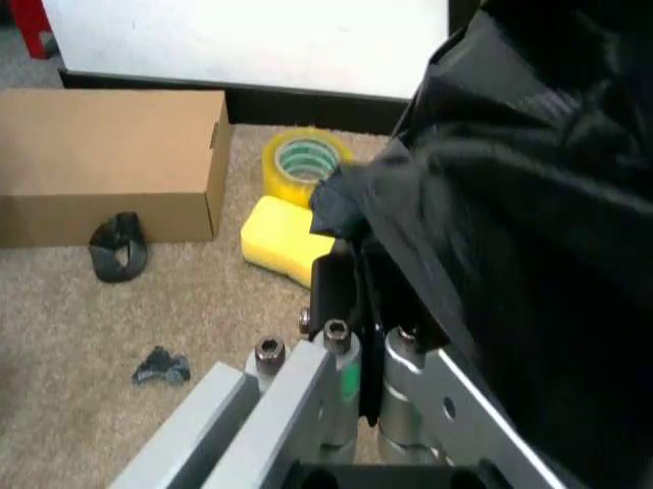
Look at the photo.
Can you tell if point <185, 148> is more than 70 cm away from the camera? no
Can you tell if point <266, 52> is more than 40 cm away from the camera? yes
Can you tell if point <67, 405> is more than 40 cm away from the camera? no
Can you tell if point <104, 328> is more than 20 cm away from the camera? yes
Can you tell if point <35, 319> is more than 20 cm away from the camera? yes
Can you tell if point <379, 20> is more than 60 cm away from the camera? no
